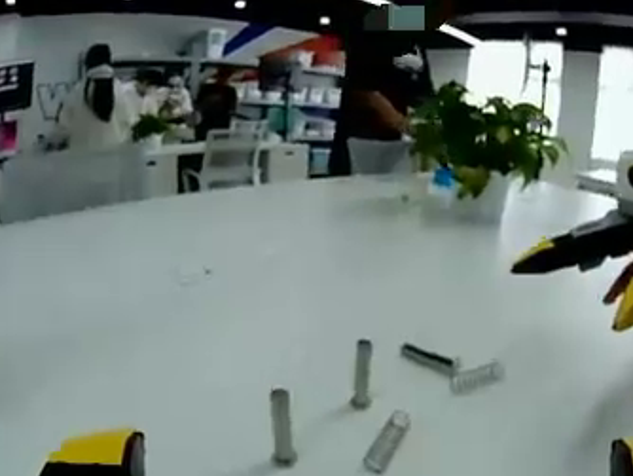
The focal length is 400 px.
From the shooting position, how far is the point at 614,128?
12.333ft

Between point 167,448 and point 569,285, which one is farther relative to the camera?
point 569,285

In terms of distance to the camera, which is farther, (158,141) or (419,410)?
(158,141)

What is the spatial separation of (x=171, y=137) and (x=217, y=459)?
3456 millimetres

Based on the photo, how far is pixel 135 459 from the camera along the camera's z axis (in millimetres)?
86

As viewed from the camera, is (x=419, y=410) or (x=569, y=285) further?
(x=569, y=285)

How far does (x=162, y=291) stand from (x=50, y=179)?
0.799 meters

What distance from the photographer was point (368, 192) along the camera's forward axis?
47.73 inches

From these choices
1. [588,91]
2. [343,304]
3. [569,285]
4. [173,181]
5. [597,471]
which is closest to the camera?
[597,471]

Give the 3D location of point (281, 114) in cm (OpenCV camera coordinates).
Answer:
(-42.1, -136.9, 433.3)

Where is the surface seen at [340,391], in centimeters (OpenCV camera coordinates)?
(1.7, 12.6, 31.3)

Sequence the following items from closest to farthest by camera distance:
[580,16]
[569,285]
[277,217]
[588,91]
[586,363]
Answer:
[586,363], [569,285], [277,217], [580,16], [588,91]

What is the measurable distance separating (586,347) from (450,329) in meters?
0.160

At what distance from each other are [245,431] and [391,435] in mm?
106

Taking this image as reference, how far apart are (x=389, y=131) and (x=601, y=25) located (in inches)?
178.18

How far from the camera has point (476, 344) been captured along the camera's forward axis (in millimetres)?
379

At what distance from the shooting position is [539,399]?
283 mm

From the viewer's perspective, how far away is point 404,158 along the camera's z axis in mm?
1536

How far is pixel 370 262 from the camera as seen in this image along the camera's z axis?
2.002ft

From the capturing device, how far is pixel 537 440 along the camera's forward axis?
23.7cm

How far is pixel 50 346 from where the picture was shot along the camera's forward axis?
34.8 cm

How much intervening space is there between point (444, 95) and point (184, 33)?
472.2 centimetres

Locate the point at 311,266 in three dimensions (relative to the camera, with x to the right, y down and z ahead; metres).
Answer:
(-0.007, 0.042, 0.593)
